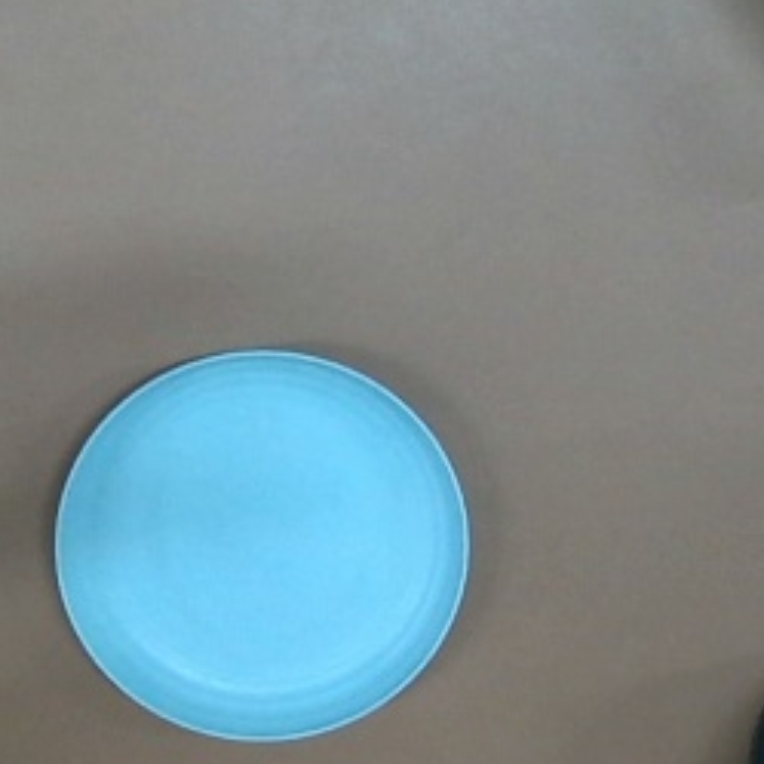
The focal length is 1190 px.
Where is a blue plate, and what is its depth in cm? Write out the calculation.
Location: (262, 547)
Edge pixels: (53, 546), (470, 546)
Apparent span = 470 - 53 = 417 px
Real span ≈ 20.4 cm
Distance = focal length · real span / apparent span = 1190 · 20.4 / 417 = 58.2 cm
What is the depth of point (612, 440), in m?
0.58
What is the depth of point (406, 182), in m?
0.56
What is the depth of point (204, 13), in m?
0.54
